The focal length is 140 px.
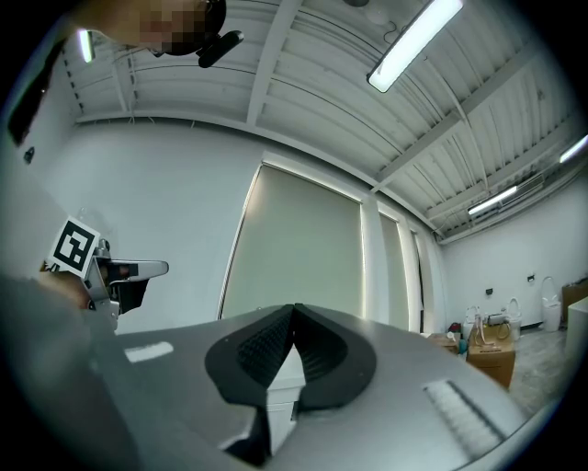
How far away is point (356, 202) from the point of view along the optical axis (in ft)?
6.68

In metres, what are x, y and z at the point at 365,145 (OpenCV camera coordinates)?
(0.912, -1.163, 1.519)

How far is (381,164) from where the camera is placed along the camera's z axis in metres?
1.73

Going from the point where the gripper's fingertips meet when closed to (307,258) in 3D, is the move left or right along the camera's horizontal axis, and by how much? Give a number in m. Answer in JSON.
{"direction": "right", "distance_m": 0.127}

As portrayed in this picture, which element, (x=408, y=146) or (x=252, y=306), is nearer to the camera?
(x=252, y=306)

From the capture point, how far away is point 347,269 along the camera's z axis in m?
1.53

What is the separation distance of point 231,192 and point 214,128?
1031mm

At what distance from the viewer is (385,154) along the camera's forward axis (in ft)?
5.12

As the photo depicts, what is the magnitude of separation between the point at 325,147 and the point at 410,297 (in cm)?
263.5

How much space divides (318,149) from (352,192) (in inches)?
31.59

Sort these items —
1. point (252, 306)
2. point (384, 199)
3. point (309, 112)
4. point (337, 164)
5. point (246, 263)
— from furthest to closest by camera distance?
point (384, 199), point (337, 164), point (309, 112), point (246, 263), point (252, 306)

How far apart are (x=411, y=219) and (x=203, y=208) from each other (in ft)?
11.30

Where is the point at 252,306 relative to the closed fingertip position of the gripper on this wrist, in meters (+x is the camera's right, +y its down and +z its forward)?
(-0.337, 0.522, 0.907)

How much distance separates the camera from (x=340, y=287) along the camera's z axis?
4.617 feet

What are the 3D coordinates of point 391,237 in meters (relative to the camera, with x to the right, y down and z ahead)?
(1.693, 0.050, 2.150)

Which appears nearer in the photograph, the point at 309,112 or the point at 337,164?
the point at 309,112

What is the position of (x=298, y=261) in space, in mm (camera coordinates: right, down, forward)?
(28, 257, 1314)

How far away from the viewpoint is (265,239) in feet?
4.13

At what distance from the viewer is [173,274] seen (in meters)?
0.77

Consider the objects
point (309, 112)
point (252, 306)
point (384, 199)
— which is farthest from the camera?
point (384, 199)

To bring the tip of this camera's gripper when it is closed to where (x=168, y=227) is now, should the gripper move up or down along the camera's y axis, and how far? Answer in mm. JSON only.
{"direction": "up", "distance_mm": 109}

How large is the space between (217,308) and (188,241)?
535 millimetres

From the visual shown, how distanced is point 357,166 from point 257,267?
73.22 inches

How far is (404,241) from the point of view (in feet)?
7.14

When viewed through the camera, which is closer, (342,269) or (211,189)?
(211,189)

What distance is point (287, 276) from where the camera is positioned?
4.001 ft

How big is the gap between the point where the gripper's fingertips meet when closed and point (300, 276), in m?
1.22
